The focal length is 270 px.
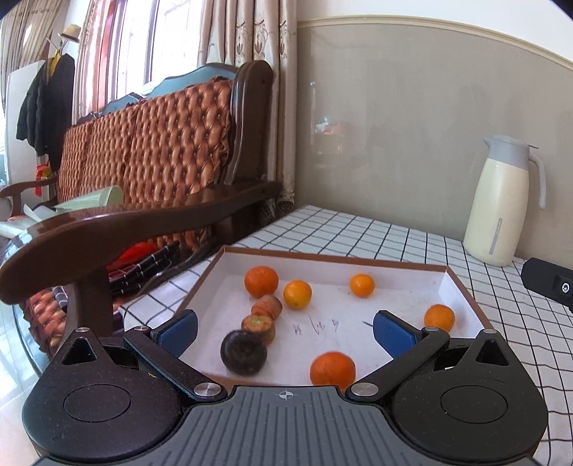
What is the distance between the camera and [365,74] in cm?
56.0

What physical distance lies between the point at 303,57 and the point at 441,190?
518mm

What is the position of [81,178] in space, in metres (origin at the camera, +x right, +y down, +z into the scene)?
(-1.068, -0.361, 1.057)

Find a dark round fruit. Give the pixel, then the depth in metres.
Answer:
[243, 352], 0.222 metres

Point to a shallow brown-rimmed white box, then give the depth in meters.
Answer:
[333,261], 0.357 meters

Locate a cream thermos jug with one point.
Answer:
(501, 200)

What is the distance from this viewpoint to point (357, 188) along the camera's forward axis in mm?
683

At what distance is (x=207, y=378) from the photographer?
65 mm

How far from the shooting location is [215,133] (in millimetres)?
604

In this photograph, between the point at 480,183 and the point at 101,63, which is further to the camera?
the point at 101,63

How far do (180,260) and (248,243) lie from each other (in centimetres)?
27.0

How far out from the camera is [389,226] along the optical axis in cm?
62.2

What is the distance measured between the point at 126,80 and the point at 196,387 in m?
2.064

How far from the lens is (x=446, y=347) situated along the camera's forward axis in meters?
0.080

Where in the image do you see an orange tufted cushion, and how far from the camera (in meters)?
[150,169], 0.728 meters

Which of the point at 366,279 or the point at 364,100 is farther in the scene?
the point at 364,100

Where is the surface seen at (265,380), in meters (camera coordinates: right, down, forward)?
(-0.019, 0.121, 0.223)

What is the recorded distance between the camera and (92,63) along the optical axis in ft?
3.537

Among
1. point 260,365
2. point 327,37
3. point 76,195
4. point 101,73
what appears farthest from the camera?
point 101,73

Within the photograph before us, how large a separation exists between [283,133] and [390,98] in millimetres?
302

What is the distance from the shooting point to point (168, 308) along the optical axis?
1.007 ft
